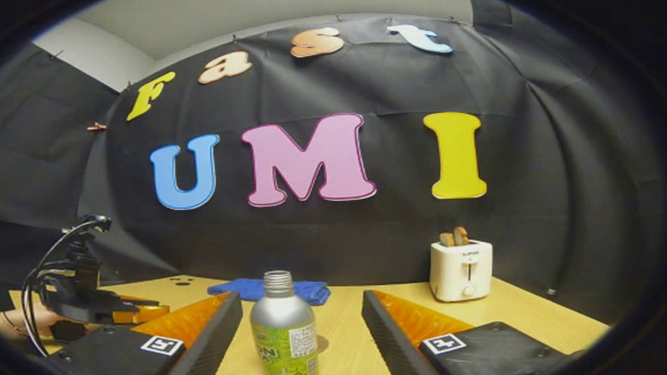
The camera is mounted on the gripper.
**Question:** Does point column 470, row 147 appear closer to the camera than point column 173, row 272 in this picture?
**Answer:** yes

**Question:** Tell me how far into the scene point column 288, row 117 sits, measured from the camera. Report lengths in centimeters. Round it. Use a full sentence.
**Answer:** By my estimate, point column 288, row 117 is 66 cm from the camera.

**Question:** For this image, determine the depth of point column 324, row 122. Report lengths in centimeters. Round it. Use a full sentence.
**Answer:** By my estimate, point column 324, row 122 is 64 cm from the camera.

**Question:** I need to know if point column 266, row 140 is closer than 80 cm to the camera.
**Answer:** yes

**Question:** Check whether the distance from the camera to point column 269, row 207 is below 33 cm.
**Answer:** no

